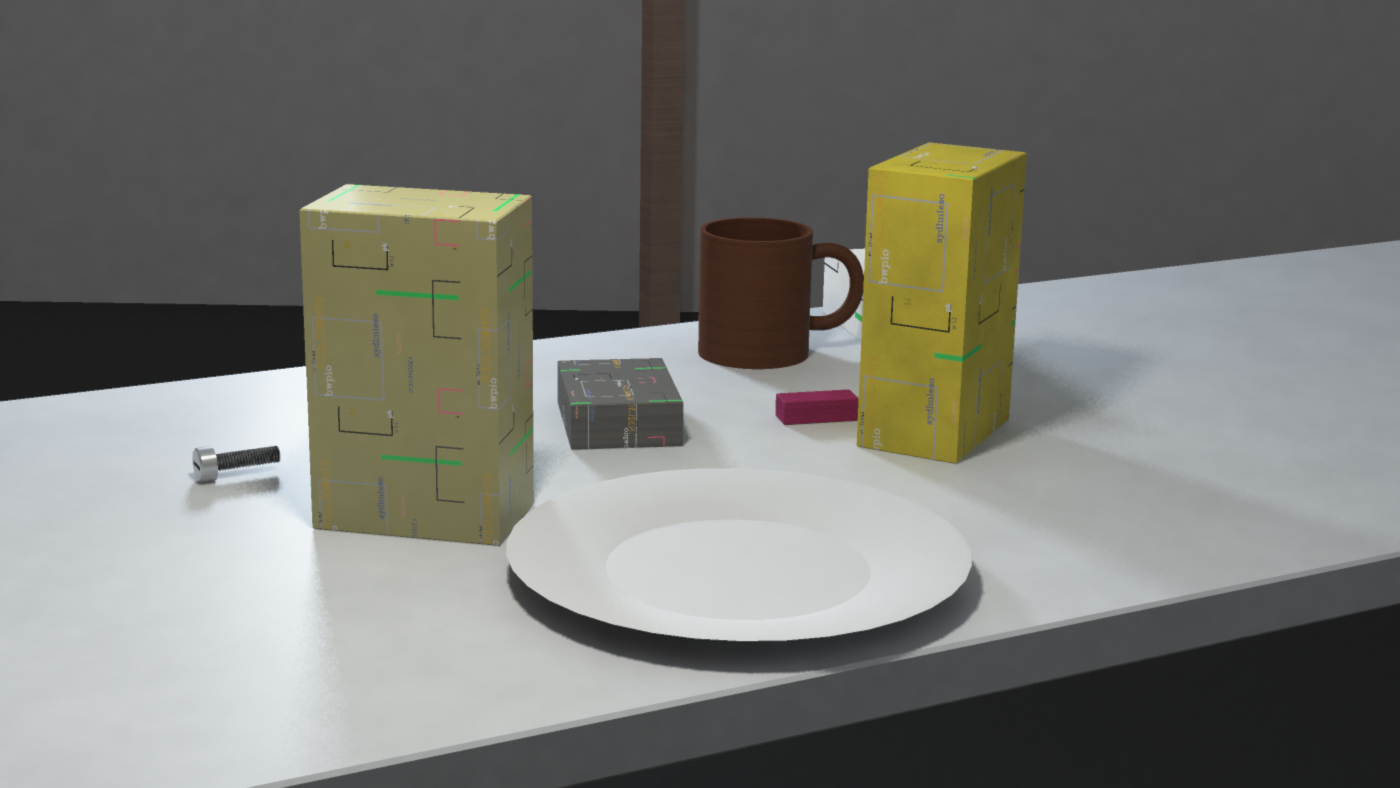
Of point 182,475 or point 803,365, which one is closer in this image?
point 182,475

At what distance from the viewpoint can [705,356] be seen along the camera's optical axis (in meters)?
1.344

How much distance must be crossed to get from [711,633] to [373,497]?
0.225 metres

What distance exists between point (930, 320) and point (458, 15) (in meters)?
3.060

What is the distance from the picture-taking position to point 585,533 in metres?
1.014

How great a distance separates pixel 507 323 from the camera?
1004 mm

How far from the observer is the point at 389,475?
3.352 feet

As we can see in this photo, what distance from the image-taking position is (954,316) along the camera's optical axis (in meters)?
1.131

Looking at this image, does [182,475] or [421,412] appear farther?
[182,475]

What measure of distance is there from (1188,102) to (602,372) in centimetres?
313.0

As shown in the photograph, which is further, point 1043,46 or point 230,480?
point 1043,46

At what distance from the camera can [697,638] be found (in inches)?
34.71

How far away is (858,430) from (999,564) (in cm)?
18.7

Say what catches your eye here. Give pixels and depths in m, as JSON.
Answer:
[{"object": "box", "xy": [939, 299], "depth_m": 1.133}, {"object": "bolt", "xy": [230, 460], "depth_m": 1.105}]

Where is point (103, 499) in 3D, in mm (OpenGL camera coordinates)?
(-315, -56, -1075)

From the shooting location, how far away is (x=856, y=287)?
4.439 feet

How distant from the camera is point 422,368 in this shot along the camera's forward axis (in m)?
1.001

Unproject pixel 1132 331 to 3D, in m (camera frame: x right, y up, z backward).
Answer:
(0.305, 0.044, -1.434)
